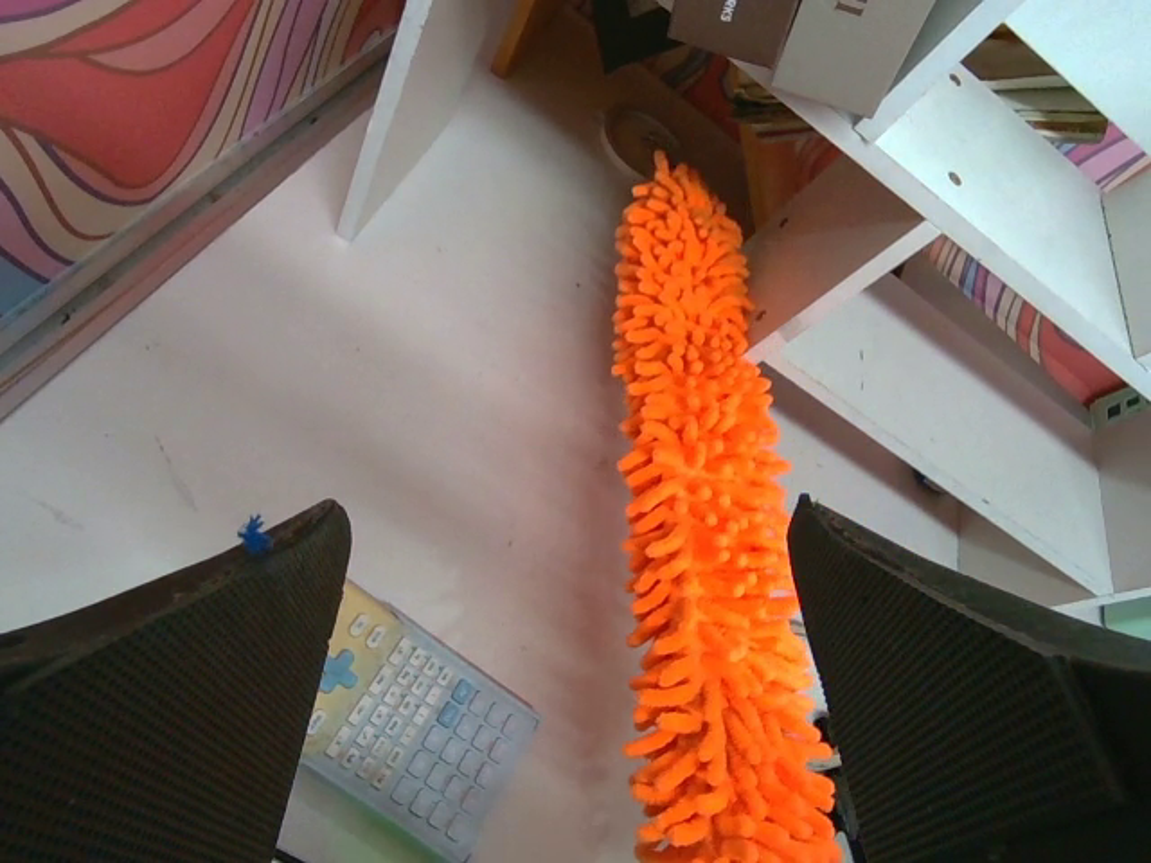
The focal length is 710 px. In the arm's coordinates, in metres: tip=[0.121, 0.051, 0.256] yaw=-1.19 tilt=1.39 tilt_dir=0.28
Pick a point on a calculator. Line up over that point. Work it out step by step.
Calculator: at (414, 729)
Where the gripper would land: (333, 679)
Offset right in the image ≈ 0.039 m
Offset up in the image ≈ -0.022 m
Image right, in the arm's axes = (cos(yaw), sin(yaw)) = (cos(-1.19), sin(-1.19)) = (0.372, -0.928)
Image up, in the arm's axes = (-sin(yaw), cos(yaw)) = (0.928, 0.372)
Move = offset right × image right + offset up × image up = 0.039 × (0.372, -0.928) + (-0.022) × (0.928, 0.372) = (-0.006, -0.044) m
Target = tip + move = (0.121, 0.051) + (-0.006, -0.044) = (0.115, 0.007) m
Distance to move = √((-0.006)² + (-0.044)²) = 0.044 m
Already lined up (within 0.02 m)? 0.044 ≥ 0.02, so no
